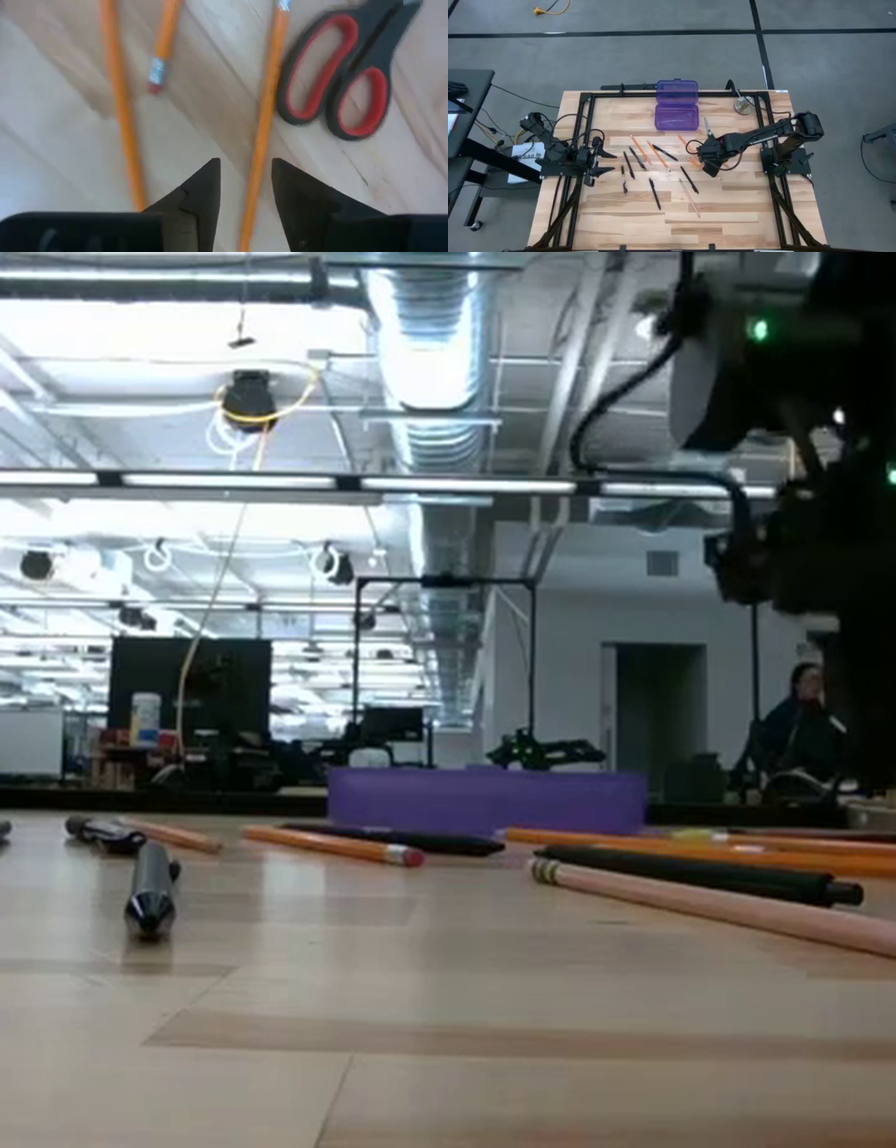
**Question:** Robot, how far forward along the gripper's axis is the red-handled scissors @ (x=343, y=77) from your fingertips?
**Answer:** The forward offset of the red-handled scissors @ (x=343, y=77) from the gripper's fingertips along the gripper's axis is 0.043 m.

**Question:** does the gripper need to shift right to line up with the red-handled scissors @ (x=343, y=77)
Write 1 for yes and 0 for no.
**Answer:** 1

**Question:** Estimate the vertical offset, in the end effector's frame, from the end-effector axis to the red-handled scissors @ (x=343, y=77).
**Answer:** In the eye-in-hand camera, the up/down gap between the gripper's aim and the red-handled scissors @ (x=343, y=77) is 0.036 m up.

